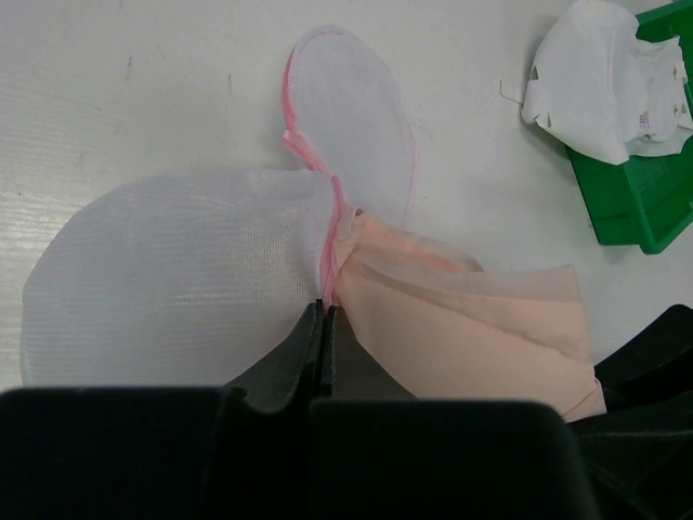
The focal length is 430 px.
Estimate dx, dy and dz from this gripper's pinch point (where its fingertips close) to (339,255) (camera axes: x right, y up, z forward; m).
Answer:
(0.004, 0.021, 0.021)

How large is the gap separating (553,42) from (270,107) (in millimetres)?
314

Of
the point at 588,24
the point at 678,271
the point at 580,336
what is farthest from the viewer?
the point at 678,271

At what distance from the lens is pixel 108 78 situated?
0.264 meters

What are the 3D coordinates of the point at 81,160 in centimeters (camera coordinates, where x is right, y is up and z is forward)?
(-15.9, 6.2, 25.4)

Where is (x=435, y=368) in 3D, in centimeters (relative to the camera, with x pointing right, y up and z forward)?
(3.3, -3.9, 15.5)

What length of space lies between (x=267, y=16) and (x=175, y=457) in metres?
0.355

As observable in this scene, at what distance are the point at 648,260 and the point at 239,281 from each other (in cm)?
55.0

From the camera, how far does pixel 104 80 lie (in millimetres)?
263

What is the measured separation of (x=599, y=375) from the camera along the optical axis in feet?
0.583

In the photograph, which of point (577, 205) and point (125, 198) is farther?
point (577, 205)

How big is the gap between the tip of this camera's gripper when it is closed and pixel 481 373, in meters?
0.060

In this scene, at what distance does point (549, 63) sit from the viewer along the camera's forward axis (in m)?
0.432

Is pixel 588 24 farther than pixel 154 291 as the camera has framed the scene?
Yes

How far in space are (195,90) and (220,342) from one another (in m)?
0.173

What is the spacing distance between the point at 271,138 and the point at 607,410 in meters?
0.264

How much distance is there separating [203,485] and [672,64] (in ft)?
2.457

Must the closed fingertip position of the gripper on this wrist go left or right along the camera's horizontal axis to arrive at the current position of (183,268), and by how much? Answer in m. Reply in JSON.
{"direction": "left", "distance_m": 0.099}

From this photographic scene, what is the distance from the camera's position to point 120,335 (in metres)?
0.257

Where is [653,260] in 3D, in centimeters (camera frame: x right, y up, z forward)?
(41.8, 0.3, 56.8)

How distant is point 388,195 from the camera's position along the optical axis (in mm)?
356

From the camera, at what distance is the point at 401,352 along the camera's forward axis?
158 mm

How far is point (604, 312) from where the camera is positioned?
50.4cm

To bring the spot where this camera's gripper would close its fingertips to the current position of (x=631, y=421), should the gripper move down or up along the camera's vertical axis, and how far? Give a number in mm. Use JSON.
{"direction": "down", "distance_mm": 41}

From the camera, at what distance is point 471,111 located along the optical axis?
418 millimetres

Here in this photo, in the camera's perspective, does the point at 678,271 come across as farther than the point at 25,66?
Yes

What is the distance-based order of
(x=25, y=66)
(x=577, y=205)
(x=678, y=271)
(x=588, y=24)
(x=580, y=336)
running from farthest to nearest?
1. (x=678, y=271)
2. (x=577, y=205)
3. (x=588, y=24)
4. (x=25, y=66)
5. (x=580, y=336)
